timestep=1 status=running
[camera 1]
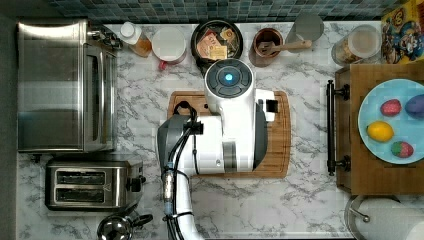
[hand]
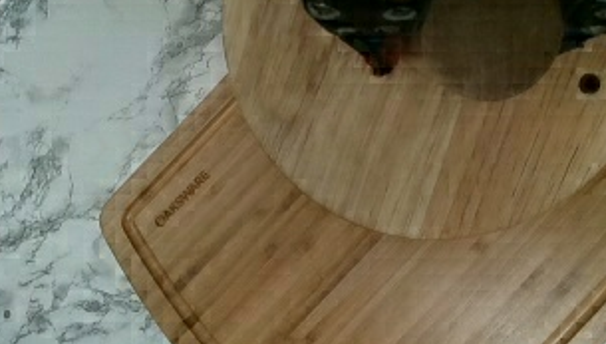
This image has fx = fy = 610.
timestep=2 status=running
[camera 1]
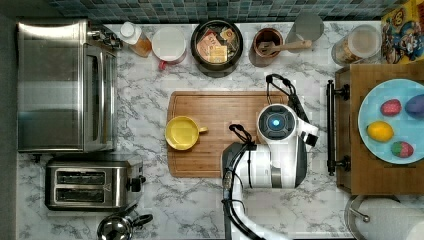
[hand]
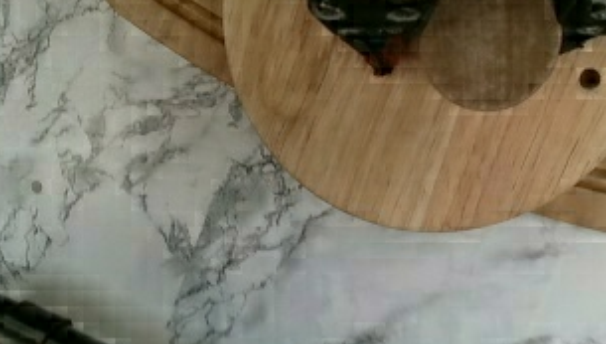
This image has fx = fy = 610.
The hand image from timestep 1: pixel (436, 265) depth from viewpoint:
0.381 m
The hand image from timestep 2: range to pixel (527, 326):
0.283 m
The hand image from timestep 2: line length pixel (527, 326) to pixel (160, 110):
0.206 m
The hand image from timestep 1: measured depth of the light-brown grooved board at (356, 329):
0.385 m
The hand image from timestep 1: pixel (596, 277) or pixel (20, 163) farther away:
pixel (20, 163)
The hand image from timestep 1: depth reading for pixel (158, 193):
0.437 m
